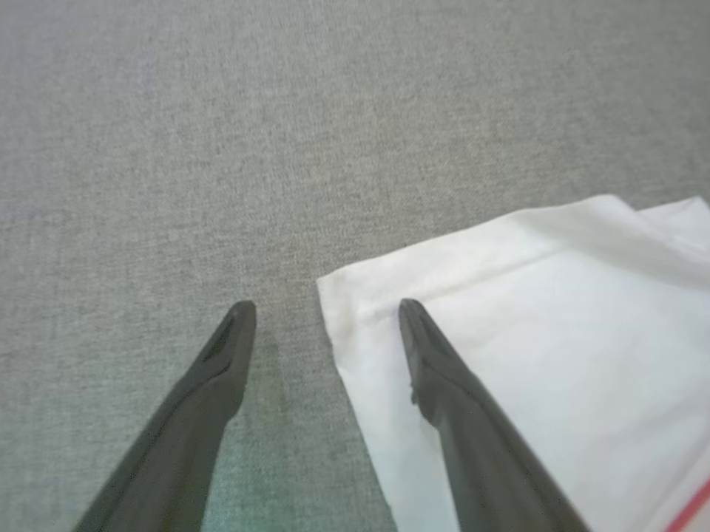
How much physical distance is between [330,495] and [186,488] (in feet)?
0.15

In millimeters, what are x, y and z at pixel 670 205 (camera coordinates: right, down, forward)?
(100, -19, 120)

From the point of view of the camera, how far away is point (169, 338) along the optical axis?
0.10 m

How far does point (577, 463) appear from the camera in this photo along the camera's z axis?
0.306 ft

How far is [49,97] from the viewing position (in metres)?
0.14

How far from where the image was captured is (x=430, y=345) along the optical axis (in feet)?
0.28

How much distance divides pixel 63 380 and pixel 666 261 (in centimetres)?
18.6

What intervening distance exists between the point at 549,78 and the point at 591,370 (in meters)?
0.10

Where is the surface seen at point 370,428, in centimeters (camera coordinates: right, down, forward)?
(0.4, 4.5, 9.7)

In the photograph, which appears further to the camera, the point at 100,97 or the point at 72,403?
the point at 100,97

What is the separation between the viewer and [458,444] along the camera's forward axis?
0.224ft

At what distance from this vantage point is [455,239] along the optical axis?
0.375 ft

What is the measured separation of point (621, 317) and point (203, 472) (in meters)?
0.12

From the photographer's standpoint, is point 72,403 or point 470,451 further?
point 72,403

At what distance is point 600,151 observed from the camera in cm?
12.6

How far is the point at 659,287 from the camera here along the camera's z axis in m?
0.11

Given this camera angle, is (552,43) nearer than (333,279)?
No

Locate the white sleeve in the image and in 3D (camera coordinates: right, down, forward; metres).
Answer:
[555,355], at (0.056, 0.025, 0.103)
